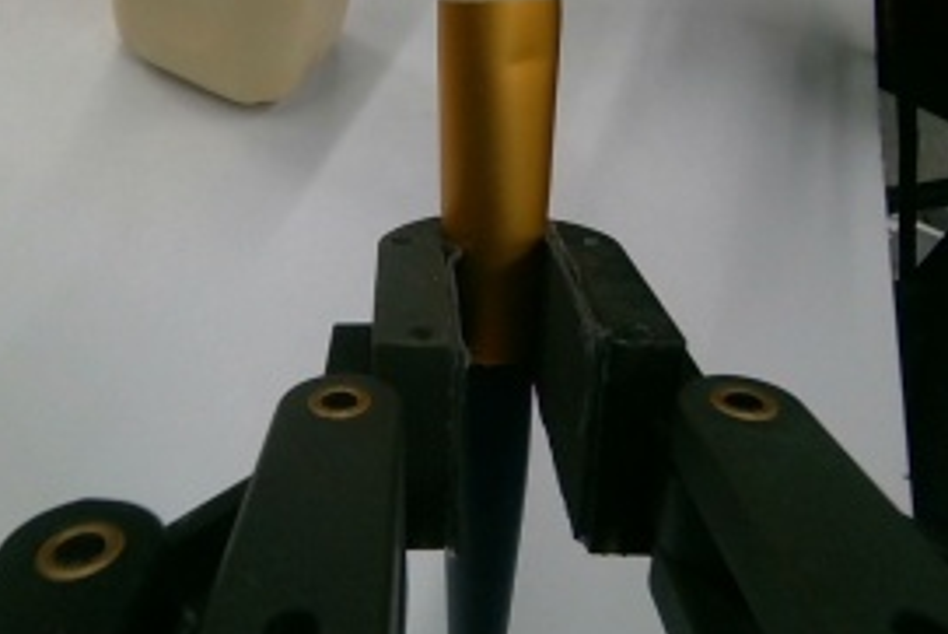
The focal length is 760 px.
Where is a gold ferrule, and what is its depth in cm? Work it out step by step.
Position in the image: (494, 33)
Opposite edges: (498, 1), (498, 362)
Apparent size = 362 - 1 = 361 px
Actual size ≈ 4.2 cm
Depth = focal length · actual size / apparent size = 760 · 4.2 / 361 = 8.8 cm
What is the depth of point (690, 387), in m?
0.071
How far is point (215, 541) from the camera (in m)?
0.068
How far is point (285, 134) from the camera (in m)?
0.326
